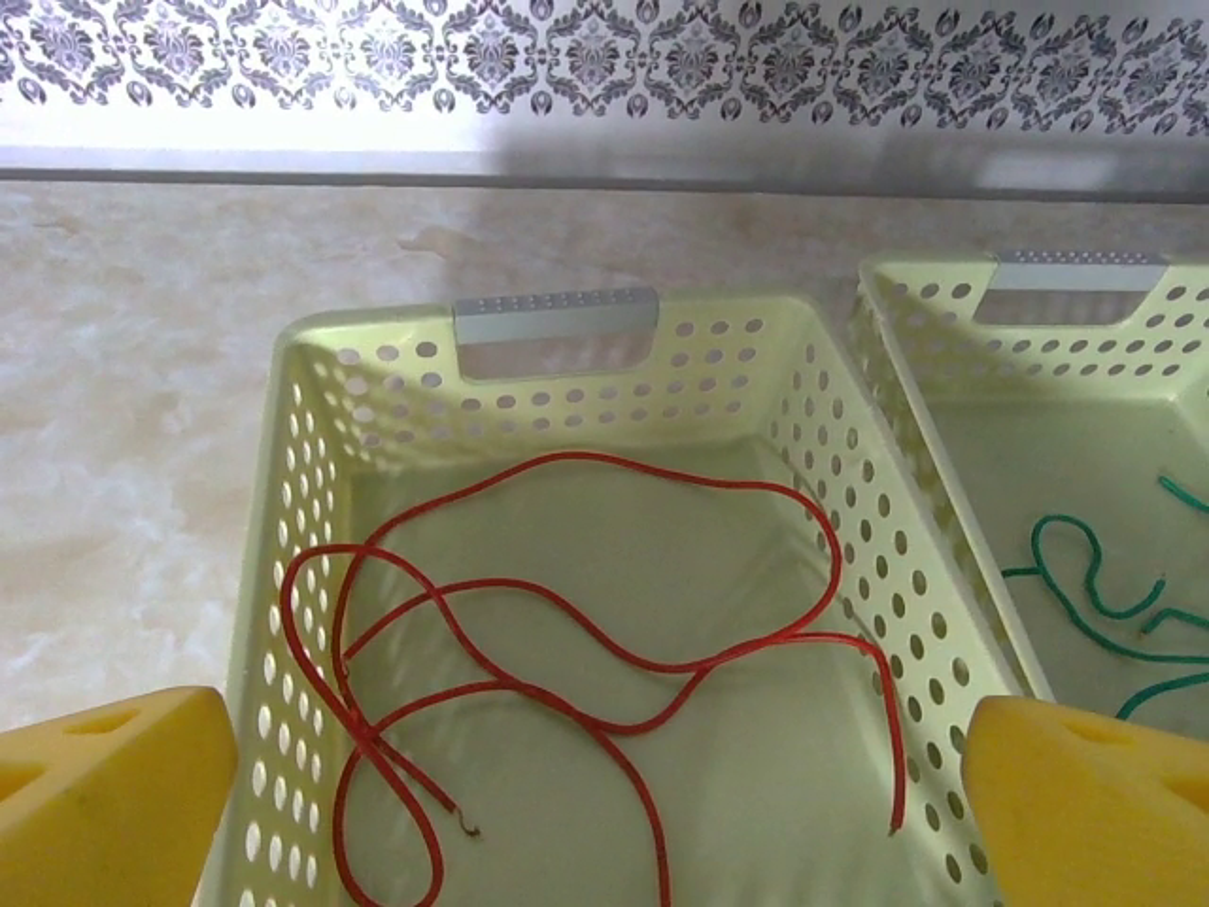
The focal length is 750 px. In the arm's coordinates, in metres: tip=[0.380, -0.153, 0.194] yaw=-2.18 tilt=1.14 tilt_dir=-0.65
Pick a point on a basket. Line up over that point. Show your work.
Basket: at (769, 779)
Spot straight below the gripper: below the picture
Gap right in the picture: about 0.078 m
Gap up in the picture: about 0.045 m
Picture right, in the arm's axes = (cos(yaw), sin(yaw)) = (cos(-2.18), sin(-2.18)) = (-0.572, -0.820)
Picture up, in the arm's axes = (-sin(yaw), cos(yaw)) = (0.820, -0.572)
Move = gap right * picture right + gap up * picture up = 0.078 * (-0.572, -0.820) + 0.045 * (0.820, -0.572) = (-0.008, -0.090) m
Target = tip + move = (0.380, -0.153) + (-0.008, -0.090) = (0.372, -0.243) m
Length of the move = sqrt((-0.008)^2 + (-0.090)^2) = 0.090 m
Already lined up (within 0.02 m)? 0.090 >= 0.02, so no
